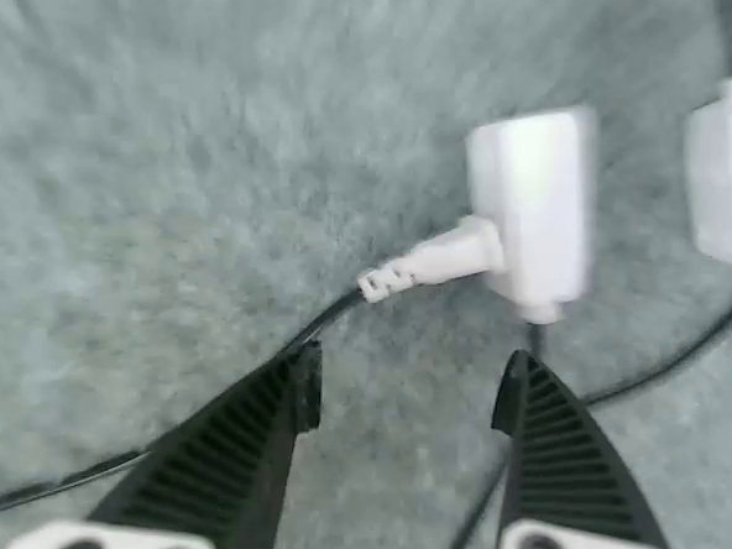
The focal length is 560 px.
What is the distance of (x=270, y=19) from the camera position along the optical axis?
138mm

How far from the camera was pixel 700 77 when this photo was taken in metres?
0.171

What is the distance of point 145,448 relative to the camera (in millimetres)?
162

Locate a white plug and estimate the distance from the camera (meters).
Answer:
[437, 261], 0.147 meters

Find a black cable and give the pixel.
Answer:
(320, 324)

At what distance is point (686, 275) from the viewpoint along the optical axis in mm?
190

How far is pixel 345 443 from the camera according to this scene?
17.7cm

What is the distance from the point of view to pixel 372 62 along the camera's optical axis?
14.7 cm

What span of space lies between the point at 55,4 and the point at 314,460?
0.141 metres

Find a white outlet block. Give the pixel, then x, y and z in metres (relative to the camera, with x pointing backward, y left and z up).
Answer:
[536, 204], at (-0.143, -0.043, 0.018)

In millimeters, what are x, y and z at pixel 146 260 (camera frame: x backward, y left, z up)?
(-148, 58, 4)

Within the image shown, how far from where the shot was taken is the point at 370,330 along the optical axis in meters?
0.168

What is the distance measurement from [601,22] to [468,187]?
0.059m

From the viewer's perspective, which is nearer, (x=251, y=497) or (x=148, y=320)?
(x=251, y=497)

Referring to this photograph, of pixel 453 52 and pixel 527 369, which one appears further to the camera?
pixel 453 52

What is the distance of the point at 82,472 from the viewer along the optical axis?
0.523 ft

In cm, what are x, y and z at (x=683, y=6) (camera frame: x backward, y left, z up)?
(-16.2, -9.3, 7.8)

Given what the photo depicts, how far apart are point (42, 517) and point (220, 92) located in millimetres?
130

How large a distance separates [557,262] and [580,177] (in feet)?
0.075
